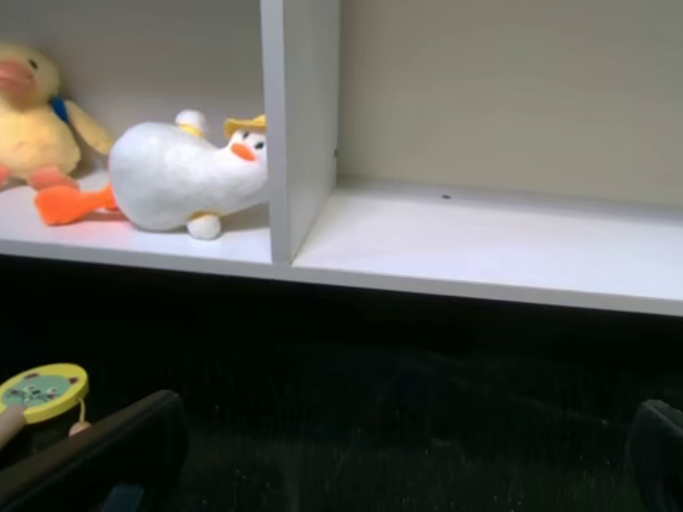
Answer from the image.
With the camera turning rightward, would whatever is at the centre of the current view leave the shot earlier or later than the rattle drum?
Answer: later
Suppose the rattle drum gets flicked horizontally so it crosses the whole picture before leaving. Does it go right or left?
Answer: right
